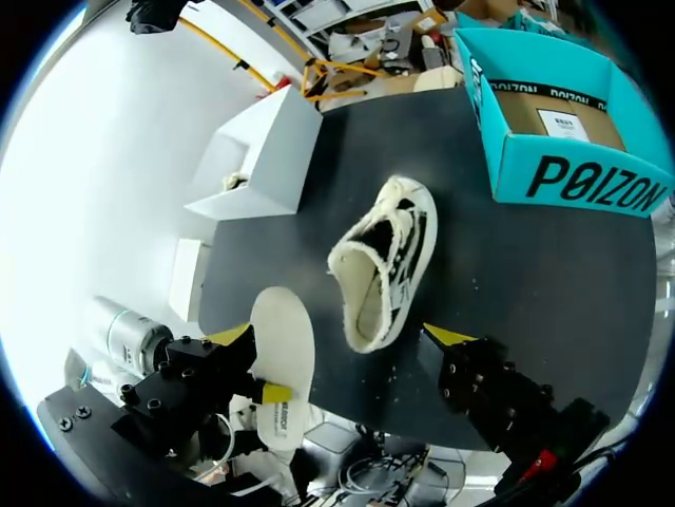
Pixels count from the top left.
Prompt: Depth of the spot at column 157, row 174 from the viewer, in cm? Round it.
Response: 107 cm

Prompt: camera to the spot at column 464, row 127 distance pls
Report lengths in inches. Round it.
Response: 13 in

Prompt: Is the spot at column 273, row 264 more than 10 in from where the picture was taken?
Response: yes

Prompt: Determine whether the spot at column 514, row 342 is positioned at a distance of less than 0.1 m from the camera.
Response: no

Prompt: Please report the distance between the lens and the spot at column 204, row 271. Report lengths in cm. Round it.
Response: 104 cm

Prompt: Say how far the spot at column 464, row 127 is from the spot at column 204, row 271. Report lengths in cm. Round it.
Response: 125 cm

